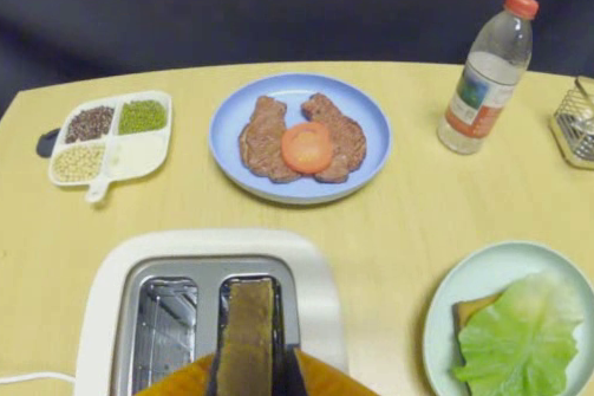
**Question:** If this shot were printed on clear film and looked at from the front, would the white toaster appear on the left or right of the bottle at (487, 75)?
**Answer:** left

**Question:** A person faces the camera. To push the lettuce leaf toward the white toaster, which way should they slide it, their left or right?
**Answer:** right

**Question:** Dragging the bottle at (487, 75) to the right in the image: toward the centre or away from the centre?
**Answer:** away from the centre

